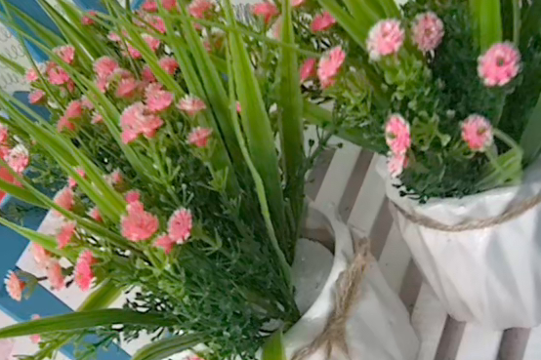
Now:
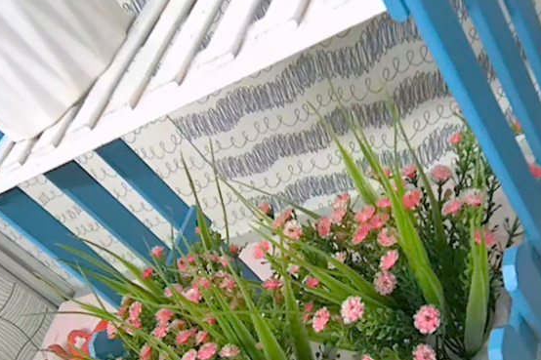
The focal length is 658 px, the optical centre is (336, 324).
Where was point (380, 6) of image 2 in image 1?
out of view
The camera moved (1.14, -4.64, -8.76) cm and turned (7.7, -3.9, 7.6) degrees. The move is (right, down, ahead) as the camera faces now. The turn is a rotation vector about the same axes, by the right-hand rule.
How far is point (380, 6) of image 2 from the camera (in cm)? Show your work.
Match in image 1: out of view, so can't triangulate
Depth by eye ≈ 21.7 cm
